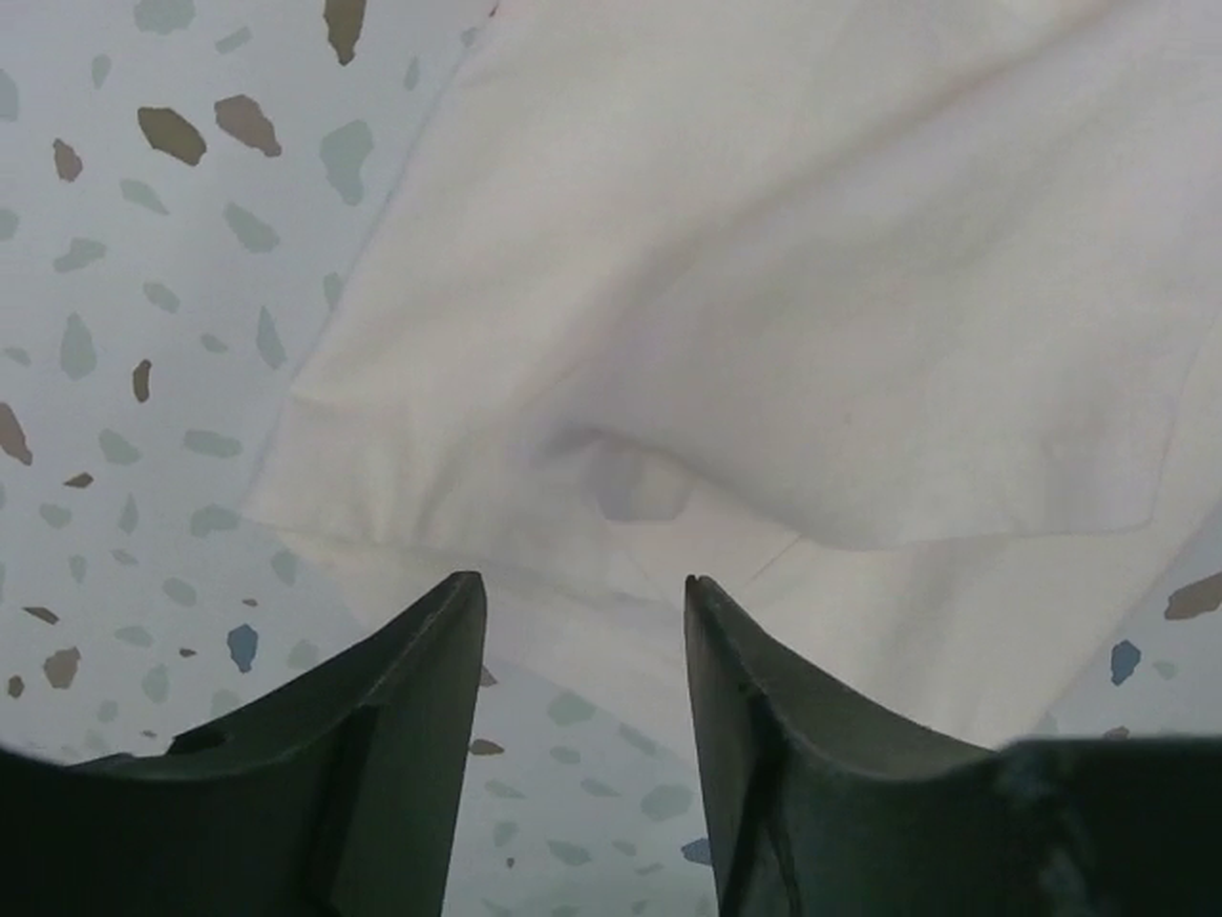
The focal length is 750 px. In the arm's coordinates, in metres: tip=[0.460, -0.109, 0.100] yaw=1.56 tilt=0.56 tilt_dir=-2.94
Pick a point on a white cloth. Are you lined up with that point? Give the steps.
White cloth: pixel (978, 186)
Spot straight below the gripper: (629, 464)
Offset right in the picture ≈ 0.093 m
Offset up in the picture ≈ 0.081 m
Picture right, in the arm's axes = (cos(yaw), sin(yaw)) = (cos(1.56), sin(1.56)) = (0.011, 1.000)
Picture up, in the arm's axes = (-sin(yaw), cos(yaw)) = (-1.000, 0.011)
Move = offset right × picture right + offset up × picture up = 0.093 × (0.011, 1.000) + 0.081 × (-1.000, 0.011) = (-0.080, 0.094) m
Goal = tip + move = (0.460, -0.109) + (-0.080, 0.094) = (0.380, -0.015) m
Distance to move = √((-0.080)² + 0.094²) = 0.123 m
Lined up (within 0.02 m)? 0.123 ≥ 0.02, so no
